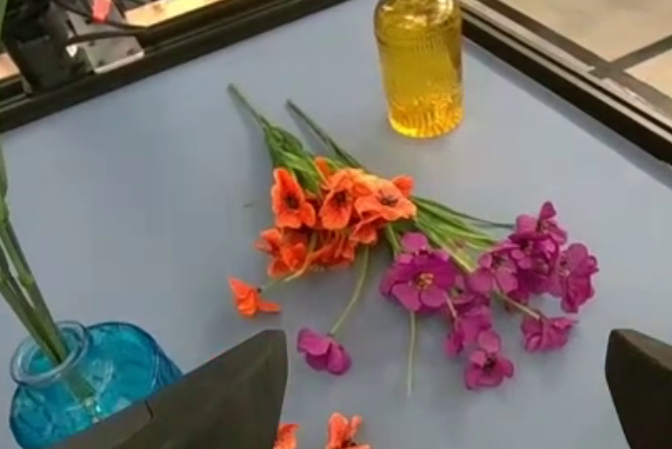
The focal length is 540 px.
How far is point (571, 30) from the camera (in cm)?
218.9
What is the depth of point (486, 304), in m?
0.328
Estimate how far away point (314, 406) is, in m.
0.301
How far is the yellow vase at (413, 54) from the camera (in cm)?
40.2
